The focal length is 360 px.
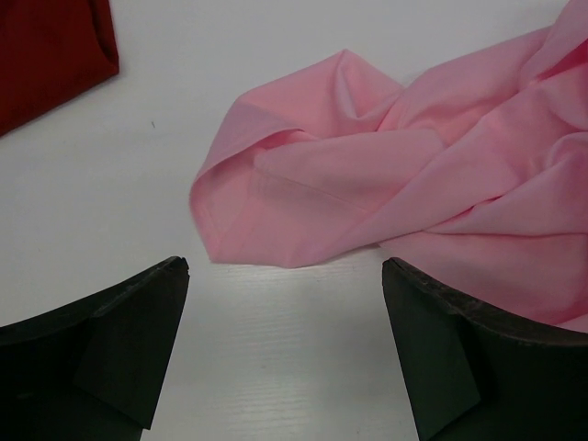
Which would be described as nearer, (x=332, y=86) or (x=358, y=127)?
(x=358, y=127)

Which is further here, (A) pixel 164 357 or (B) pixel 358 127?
(B) pixel 358 127

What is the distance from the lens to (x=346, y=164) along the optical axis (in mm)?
242

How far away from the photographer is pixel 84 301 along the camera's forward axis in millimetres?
97

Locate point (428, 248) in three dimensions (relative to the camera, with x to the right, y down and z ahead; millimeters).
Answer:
(85, 15, 230)

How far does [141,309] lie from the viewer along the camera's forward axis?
0.364ft

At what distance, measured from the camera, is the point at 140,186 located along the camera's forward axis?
314 millimetres

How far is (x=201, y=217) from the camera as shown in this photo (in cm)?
29.7

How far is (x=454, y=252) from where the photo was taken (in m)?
0.225

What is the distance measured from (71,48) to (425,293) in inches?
14.51

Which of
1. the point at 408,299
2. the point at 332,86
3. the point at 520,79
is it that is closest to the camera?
the point at 408,299

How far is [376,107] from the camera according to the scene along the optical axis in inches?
10.17

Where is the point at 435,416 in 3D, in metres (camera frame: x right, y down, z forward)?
(0.037, 0.051, 0.095)

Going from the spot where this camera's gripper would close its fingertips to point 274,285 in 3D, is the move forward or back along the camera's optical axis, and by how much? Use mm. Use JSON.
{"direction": "forward", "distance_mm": 129}

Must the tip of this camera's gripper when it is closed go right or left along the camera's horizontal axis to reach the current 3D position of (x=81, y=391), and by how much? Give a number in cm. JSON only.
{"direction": "left", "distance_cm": 4.3}

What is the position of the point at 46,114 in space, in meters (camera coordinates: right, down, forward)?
(-0.243, -0.108, 0.345)

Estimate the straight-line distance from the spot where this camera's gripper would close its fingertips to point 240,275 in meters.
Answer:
0.143

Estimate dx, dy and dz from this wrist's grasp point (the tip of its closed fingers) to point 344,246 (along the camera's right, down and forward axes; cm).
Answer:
(3.9, -0.2, 10.1)

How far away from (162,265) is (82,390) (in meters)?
0.057

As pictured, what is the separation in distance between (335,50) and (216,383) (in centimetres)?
28.3

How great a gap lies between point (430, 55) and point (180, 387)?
32.6cm

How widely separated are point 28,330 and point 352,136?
8.24 inches

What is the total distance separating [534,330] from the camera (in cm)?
7.3

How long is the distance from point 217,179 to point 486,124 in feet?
0.660

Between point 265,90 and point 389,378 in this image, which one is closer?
point 389,378

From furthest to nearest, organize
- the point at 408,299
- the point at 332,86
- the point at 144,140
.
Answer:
the point at 144,140
the point at 332,86
the point at 408,299

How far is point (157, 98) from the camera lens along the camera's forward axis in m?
0.322
